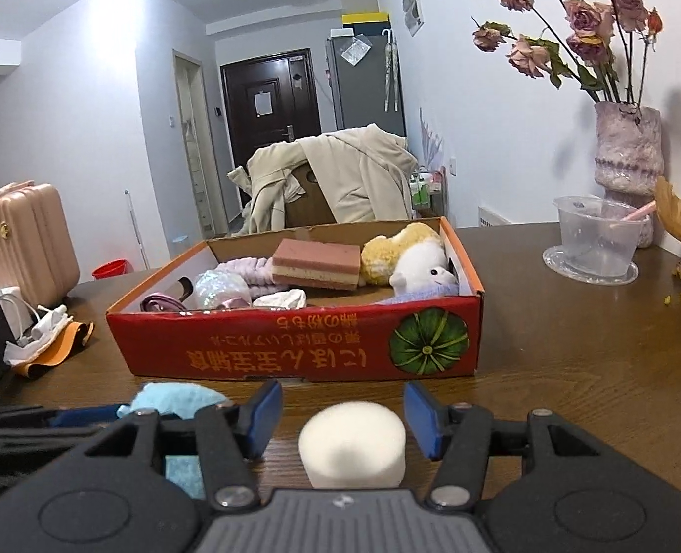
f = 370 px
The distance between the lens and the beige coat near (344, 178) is 43.5 inches.
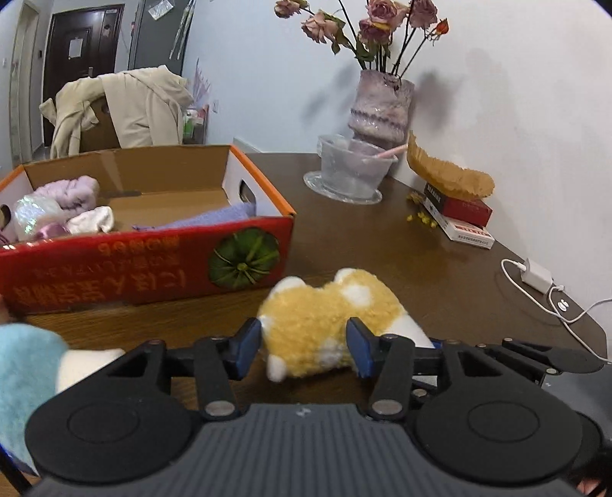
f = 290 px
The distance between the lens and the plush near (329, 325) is 6.3 inches.
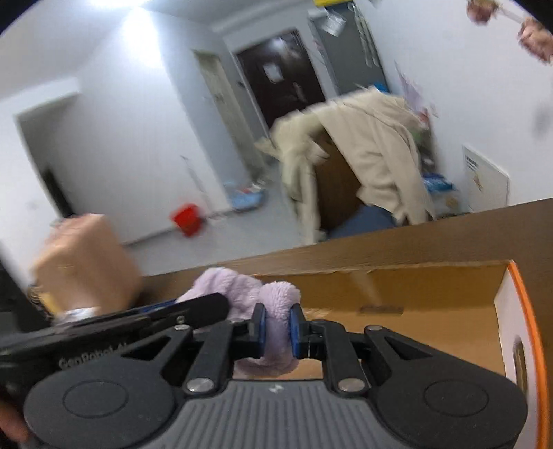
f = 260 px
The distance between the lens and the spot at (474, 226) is 13.4 inches.
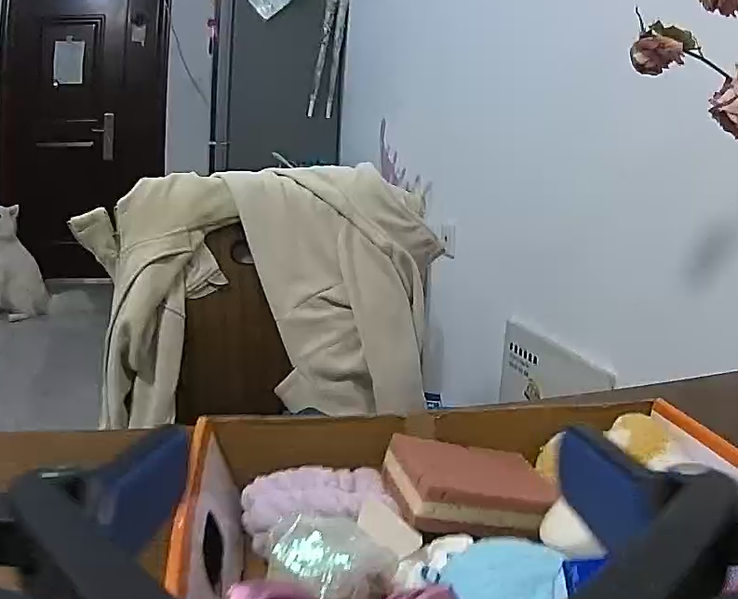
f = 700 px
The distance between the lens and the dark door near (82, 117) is 165.6 inches.
